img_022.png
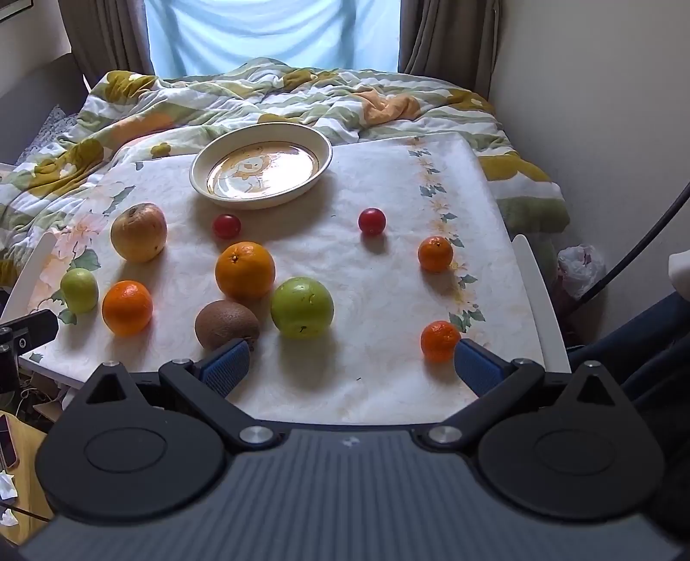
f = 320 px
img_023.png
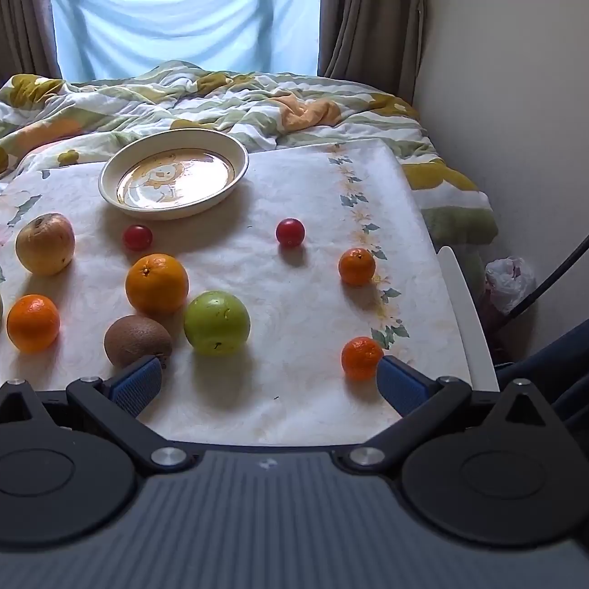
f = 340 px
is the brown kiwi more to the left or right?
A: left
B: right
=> A
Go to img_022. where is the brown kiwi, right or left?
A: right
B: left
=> B
